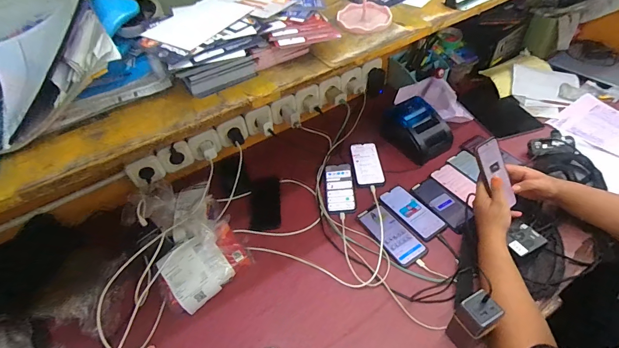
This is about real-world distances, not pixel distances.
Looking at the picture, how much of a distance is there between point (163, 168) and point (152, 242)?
242 mm

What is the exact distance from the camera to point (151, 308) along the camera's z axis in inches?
27.57

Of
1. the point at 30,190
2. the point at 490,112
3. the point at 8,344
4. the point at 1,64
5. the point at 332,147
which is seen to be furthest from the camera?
the point at 490,112

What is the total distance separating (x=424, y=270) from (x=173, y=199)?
24.27 inches

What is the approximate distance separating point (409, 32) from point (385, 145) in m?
0.428

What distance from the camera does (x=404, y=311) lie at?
67.3cm

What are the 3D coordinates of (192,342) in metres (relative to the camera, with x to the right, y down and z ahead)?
(-0.235, 0.340, 0.676)

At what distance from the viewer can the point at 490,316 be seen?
0.528m

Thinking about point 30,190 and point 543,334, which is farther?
point 543,334

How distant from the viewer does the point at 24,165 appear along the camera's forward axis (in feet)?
1.375

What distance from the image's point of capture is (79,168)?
41.5cm

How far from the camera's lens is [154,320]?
0.702 metres

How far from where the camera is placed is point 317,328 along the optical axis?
667 millimetres

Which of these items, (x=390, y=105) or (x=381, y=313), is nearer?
(x=381, y=313)

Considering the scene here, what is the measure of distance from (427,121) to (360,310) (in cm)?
55.3

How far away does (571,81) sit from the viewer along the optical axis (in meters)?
1.113

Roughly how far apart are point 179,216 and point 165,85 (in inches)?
14.65

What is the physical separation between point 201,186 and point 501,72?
1.055 metres

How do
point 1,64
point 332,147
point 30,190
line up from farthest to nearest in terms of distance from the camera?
point 332,147, point 1,64, point 30,190

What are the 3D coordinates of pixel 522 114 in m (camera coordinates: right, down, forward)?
(0.680, -0.191, 1.070)

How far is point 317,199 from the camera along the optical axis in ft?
2.898

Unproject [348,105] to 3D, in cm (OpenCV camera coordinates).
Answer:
(11.9, -20.8, 101.8)

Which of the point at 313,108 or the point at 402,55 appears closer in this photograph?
the point at 313,108
